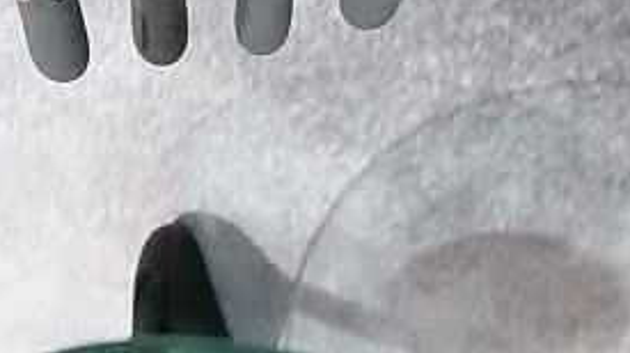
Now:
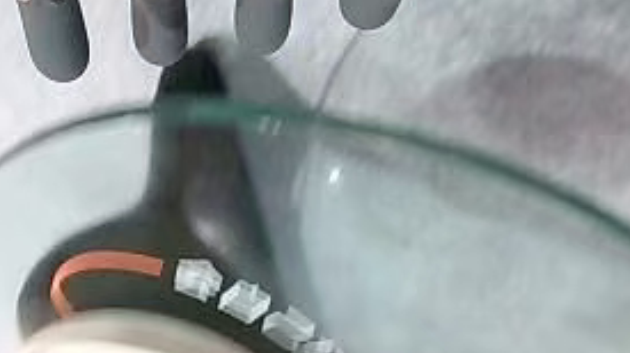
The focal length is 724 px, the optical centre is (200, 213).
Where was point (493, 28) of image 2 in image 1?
[458, 209]
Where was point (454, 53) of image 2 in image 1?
[423, 231]
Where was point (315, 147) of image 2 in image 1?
out of view
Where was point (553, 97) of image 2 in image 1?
[521, 272]
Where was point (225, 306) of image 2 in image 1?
out of view
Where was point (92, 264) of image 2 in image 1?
out of view
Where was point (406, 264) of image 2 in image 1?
out of view
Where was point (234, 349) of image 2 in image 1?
out of view
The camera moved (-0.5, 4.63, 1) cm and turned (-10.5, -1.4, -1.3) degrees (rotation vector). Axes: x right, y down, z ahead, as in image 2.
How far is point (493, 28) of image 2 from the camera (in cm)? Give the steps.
Match in image 1: (458, 209)
Lens distortion: small
With the camera's turn undone = (458, 209) rotated by (10.5, 1.4, 1.3) degrees = (484, 80)
Shift in y = 80 - 28 = 52 px
Pixels from centre = 80 - 213 = -133 px
Depth = (focal length × move down - pixels from centre × move ahead) / shift = (724 × 4.63 - (-133) × 1) / 52 = (3352.12 - (-133)) / 52 = 3485.12 / 52 = 67.0 cm
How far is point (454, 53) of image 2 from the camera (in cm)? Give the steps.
Match in image 1: (423, 231)
Lens distortion: small
With the camera's turn undone = (423, 231) rotated by (10.5, 1.4, 1.3) degrees = (446, 102)
Shift in y = 102 - 53 = 49 px
Pixels from centre = 102 - 213 = -111 px
Depth = (focal length × move down - pixels from centre × move ahead) / shift = (724 × 4.63 - (-111) × 1) / 49 = (3352.12 - (-111)) / 49 = 3463.12 / 49 = 70.7 cm
